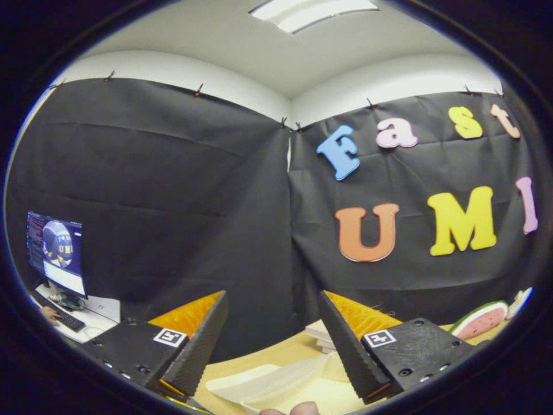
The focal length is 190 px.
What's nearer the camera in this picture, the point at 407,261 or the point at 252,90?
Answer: the point at 407,261
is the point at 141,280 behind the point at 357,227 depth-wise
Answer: no
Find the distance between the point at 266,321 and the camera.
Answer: 839 mm
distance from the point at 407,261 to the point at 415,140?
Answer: 706 mm
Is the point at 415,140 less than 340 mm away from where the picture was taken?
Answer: no
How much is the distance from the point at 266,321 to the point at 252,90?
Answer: 2248 mm
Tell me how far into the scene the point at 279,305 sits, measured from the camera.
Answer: 910 mm
